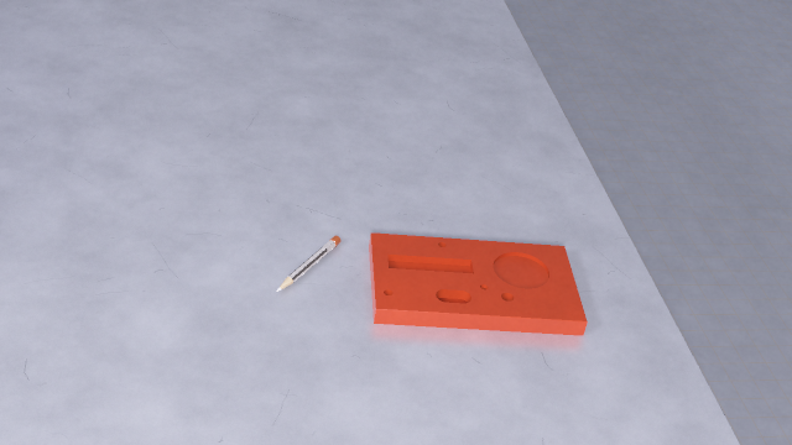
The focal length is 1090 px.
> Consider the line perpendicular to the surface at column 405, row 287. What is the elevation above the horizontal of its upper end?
about 90°
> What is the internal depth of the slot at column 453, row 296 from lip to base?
about 0.9 centimeters
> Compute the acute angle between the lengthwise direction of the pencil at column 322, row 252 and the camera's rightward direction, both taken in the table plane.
about 60°
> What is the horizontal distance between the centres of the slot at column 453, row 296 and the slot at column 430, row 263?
about 4.4 centimeters
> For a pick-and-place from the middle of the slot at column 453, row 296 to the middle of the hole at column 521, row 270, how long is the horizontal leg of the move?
about 7.5 centimeters
